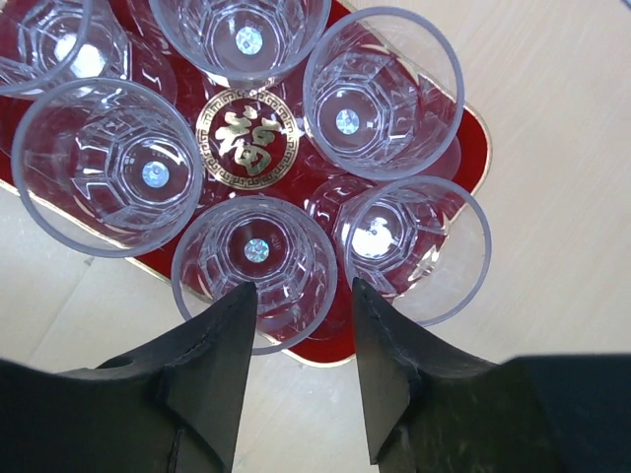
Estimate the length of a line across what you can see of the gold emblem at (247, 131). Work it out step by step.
Actual span ≈ 4.8 cm
Edges: (246, 189), (249, 98)
Span in pixels = √((249 - 246)² + (189 - 98)²) = 91 px
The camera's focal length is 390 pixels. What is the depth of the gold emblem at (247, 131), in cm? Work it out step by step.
Distance from the camera = focal length × actual span / span in pixels = 390 × 4.8 / 91 = 20.6 cm
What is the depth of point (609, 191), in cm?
25.0
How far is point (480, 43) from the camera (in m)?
0.22
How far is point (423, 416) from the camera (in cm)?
5.4
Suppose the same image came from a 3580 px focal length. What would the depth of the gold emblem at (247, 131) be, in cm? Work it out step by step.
Distance from the camera = focal length × actual span / span in pixels = 3580 × 4.8 / 91 = 188.8 cm
